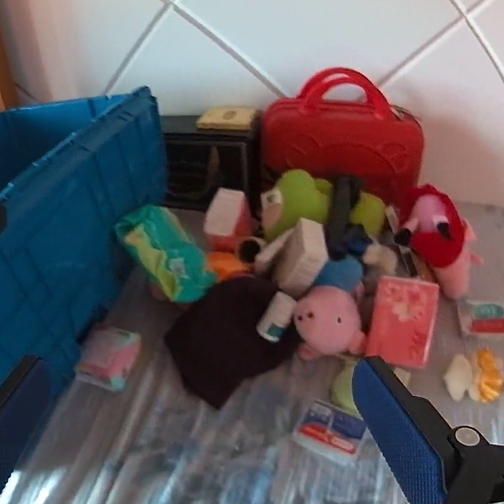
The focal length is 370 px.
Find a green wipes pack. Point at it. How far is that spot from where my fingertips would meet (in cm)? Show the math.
Where the fingertips would meet: pixel (206, 352), depth ≈ 12.9 cm
Green wipes pack: pixel (166, 253), depth ≈ 48.3 cm
Ahead = object depth − fingertip depth = 48.3 − 12.9 = 35.4 cm
Right of the fingertips ≈ -4.9 cm
Down from the fingertips ≈ -3.4 cm
Distance = √(ahead² + right² + down²) = √(35.4² + (-4.9)² + (-3.4)²) = 35.9 cm
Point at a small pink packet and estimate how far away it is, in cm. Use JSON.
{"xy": [110, 357], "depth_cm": 48.1}
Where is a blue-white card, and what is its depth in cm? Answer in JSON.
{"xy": [330, 431], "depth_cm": 37.5}
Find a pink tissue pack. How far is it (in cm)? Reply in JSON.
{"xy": [404, 321], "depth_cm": 42.6}
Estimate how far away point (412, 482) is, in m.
0.067
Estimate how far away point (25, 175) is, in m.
0.350
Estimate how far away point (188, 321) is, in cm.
49.7
